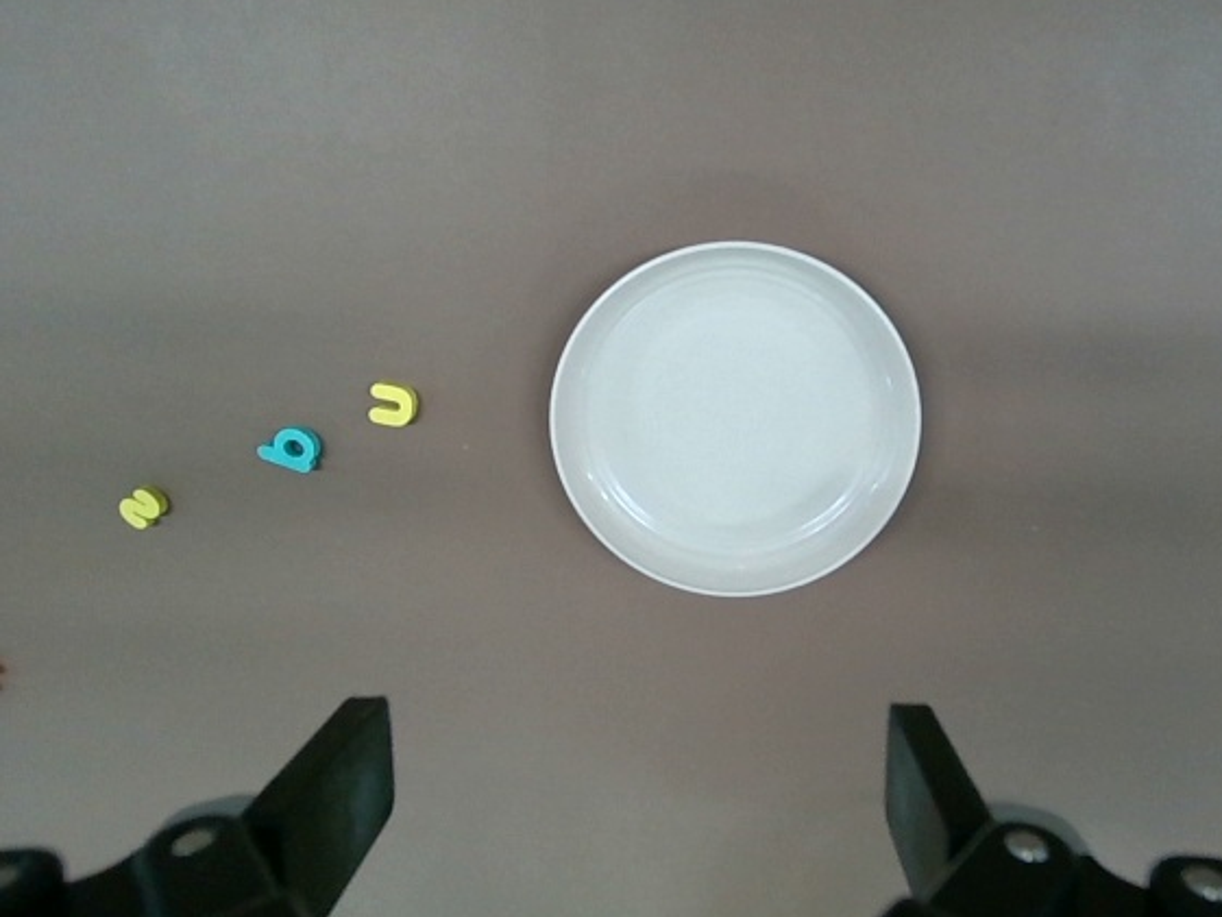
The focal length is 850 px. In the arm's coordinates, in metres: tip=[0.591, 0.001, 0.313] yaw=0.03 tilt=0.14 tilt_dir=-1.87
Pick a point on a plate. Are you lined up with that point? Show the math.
Plate: pixel (737, 395)
Where the gripper would land: (703, 381)
Offset right in the image ≈ 0.019 m
Offset up in the image ≈ -0.008 m
Image right, in the arm's axes = (cos(yaw), sin(yaw)) = (cos(0.03), sin(0.03)) = (1.000, 0.030)
Image up, in the arm's axes = (-sin(yaw), cos(yaw)) = (-0.030, 1.000)
Move = offset right × image right + offset up × image up = 0.019 × (1.000, 0.030) + (-0.008) × (-0.030, 1.000) = (0.019, -0.007) m
Target = tip + move = (0.591, 0.001) + (0.019, -0.007) = (0.610, -0.006) m
Distance to move = √(0.019² + (-0.007)²) = 0.02025 m
Lined up (within 0.02 m)? 0.02025 ≥ 0.02, so no
